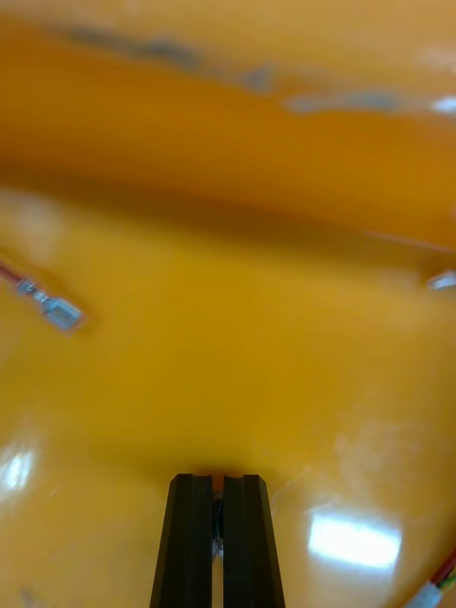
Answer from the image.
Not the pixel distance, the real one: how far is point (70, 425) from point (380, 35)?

12.5 cm

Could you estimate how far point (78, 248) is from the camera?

9.4 cm

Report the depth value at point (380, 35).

8.6 cm

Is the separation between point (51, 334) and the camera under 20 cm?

Yes

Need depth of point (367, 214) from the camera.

9.4 cm

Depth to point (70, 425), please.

10.3 cm

